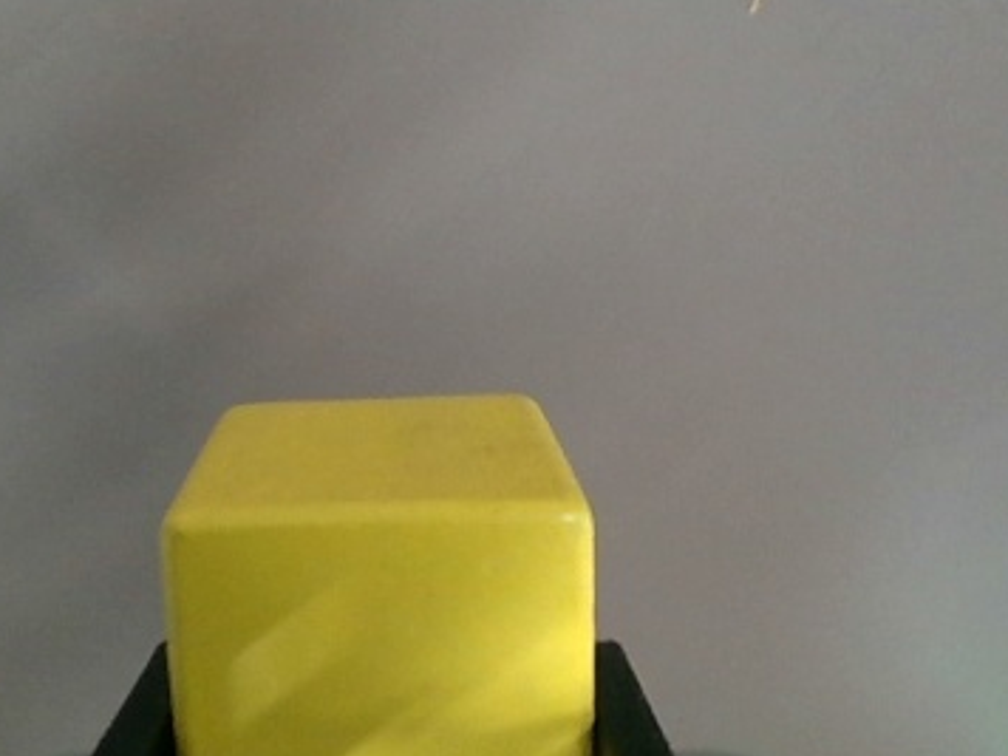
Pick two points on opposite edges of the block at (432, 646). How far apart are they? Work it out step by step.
Actual span ≈ 5.0 cm
Opposite edges: (169, 656), (596, 640)
Span in pixels = √((596 - 169)² + (656 - 640)²) = 427 px
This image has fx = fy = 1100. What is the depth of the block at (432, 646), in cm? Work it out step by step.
Depth = focal length × actual span / span in pixels = 1100 × 5.0 / 427 = 12.9 cm
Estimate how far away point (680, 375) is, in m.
0.424
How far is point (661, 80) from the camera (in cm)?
37.5
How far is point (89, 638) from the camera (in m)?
0.437
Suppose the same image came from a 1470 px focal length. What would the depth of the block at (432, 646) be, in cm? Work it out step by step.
Depth = focal length × actual span / span in pixels = 1470 × 5.0 / 427 = 17.2 cm
